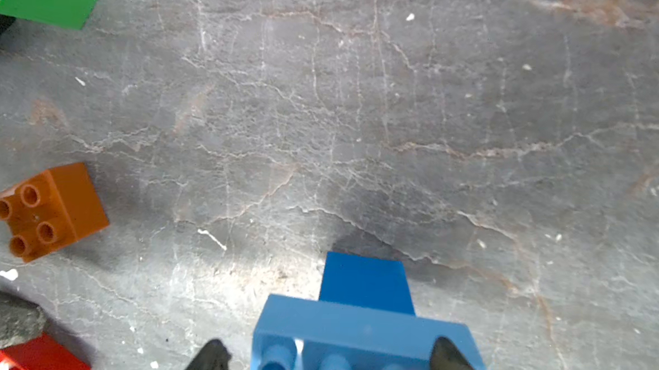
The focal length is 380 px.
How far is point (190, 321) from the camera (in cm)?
17.8
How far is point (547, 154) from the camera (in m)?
0.142
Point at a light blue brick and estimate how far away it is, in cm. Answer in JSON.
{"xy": [356, 340], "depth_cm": 10.5}
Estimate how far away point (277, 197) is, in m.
0.163
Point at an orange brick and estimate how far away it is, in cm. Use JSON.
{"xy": [51, 210], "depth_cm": 16.2}
